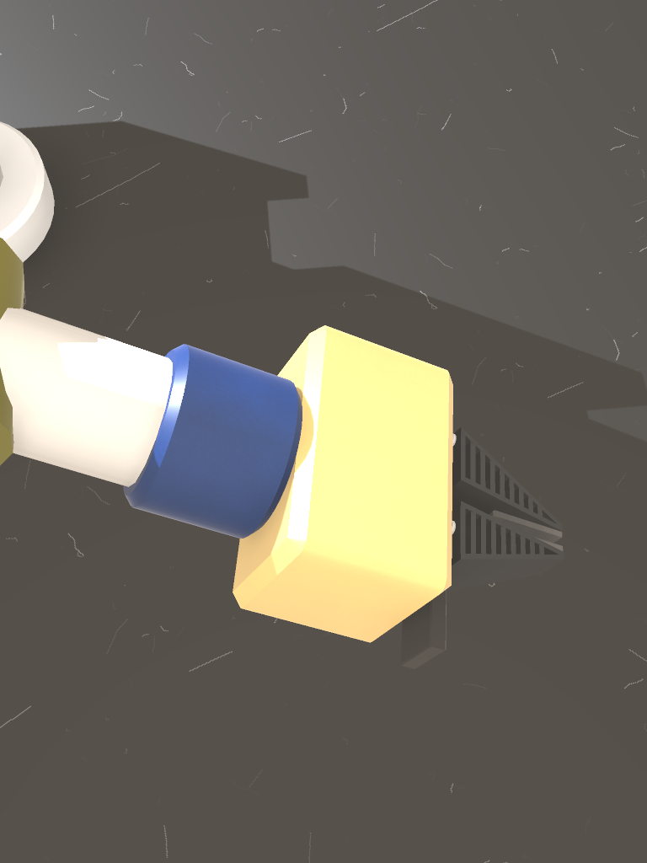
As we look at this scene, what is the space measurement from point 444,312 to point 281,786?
0.302 m

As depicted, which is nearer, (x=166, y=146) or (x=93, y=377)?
(x=93, y=377)

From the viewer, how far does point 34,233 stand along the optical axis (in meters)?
0.675

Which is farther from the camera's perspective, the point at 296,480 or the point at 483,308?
the point at 483,308

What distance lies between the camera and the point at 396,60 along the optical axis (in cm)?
76.6

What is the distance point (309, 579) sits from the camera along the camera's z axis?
321 mm

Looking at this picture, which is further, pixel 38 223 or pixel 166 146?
pixel 166 146

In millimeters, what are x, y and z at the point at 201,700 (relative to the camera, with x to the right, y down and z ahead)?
(-63, 140, 549)

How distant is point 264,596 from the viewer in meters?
0.333

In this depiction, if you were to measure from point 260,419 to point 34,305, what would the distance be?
1.288 feet

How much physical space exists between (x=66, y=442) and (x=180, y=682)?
276mm

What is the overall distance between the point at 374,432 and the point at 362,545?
0.135ft

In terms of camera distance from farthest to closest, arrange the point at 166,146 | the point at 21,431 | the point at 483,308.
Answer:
1. the point at 166,146
2. the point at 483,308
3. the point at 21,431

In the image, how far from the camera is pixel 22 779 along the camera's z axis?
20.93 inches

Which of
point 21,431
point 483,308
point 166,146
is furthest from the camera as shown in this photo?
point 166,146

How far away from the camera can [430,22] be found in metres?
0.785

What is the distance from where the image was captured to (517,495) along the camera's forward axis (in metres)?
0.373

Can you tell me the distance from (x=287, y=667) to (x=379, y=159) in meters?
0.356

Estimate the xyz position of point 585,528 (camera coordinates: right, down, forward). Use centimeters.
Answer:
(14.7, 5.5, 59.2)

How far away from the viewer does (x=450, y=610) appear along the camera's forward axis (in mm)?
571

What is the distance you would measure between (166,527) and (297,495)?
0.293 metres

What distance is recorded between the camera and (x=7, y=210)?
0.660m

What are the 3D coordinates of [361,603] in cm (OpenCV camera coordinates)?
(1.2, 5.4, 33.2)
